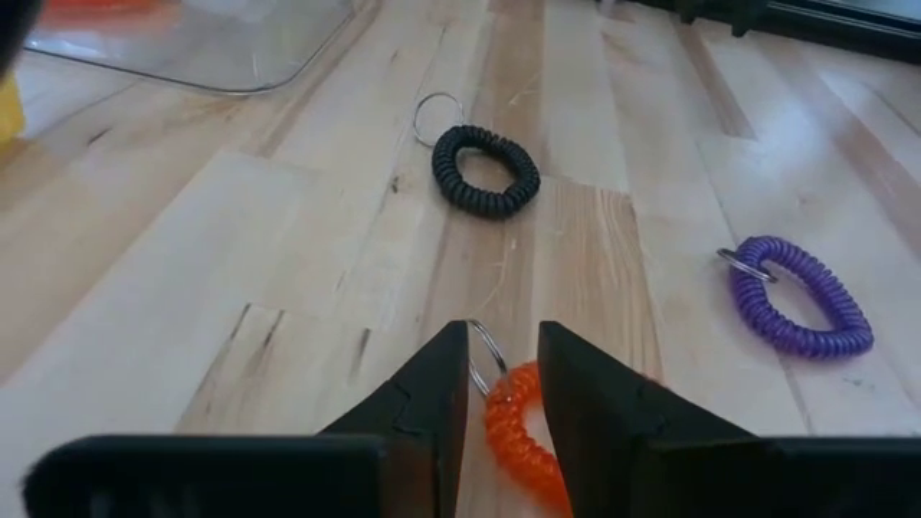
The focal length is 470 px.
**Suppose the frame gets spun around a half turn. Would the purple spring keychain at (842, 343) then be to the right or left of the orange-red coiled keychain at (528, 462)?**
Left

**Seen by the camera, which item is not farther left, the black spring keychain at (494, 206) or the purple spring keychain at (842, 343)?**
The purple spring keychain

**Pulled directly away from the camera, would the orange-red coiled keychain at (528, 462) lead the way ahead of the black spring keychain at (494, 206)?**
No

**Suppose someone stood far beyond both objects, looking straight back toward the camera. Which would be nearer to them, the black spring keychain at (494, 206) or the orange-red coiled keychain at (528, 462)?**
The black spring keychain

